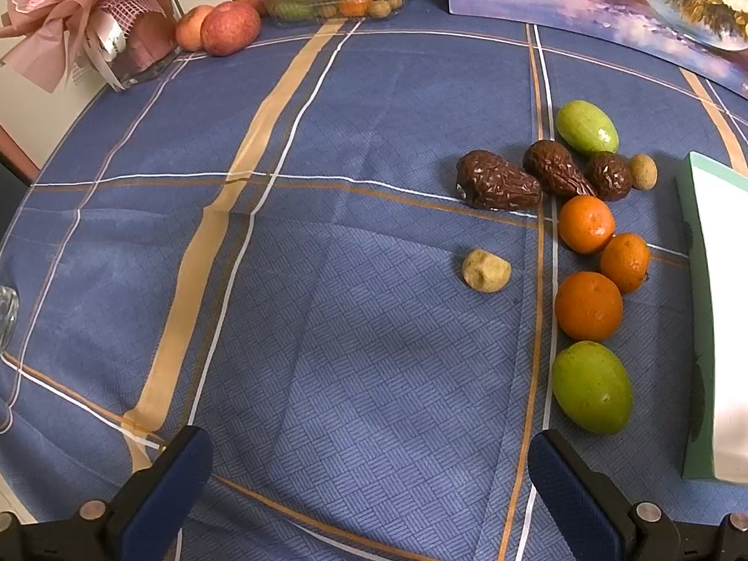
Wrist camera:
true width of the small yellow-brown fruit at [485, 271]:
0.026m
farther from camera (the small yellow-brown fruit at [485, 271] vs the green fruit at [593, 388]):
the small yellow-brown fruit
